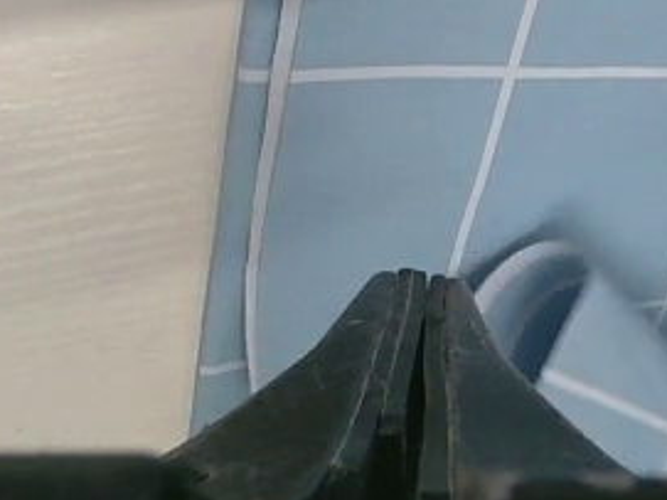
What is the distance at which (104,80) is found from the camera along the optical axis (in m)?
0.193

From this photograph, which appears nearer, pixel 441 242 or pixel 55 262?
pixel 55 262

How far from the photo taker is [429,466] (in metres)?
0.078

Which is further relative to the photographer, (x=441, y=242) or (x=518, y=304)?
(x=518, y=304)

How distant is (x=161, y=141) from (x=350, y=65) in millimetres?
43

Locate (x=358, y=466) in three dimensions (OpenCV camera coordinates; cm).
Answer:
(0.2, 1.7, 7.7)

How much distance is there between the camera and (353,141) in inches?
8.81

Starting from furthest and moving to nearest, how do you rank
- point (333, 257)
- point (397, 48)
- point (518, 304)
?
point (518, 304) → point (333, 257) → point (397, 48)

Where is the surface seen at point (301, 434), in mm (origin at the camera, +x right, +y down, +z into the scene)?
(-3, 16, 87)

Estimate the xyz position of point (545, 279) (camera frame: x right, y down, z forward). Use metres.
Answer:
(0.060, 0.008, 0.276)

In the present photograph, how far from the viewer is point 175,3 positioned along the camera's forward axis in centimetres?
18.8

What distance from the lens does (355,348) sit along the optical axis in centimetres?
11.0

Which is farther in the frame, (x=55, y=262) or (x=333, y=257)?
(x=333, y=257)

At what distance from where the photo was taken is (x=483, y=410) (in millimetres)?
92

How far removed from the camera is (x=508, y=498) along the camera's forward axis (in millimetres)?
35

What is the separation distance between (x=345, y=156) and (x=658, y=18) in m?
0.084

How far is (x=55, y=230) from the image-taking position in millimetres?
213

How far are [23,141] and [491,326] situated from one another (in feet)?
0.463

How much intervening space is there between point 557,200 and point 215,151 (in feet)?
0.319

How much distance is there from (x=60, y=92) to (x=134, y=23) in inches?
0.77

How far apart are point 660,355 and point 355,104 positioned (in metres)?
0.148

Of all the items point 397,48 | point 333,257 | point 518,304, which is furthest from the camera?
point 518,304

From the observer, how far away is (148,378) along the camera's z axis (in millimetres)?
250
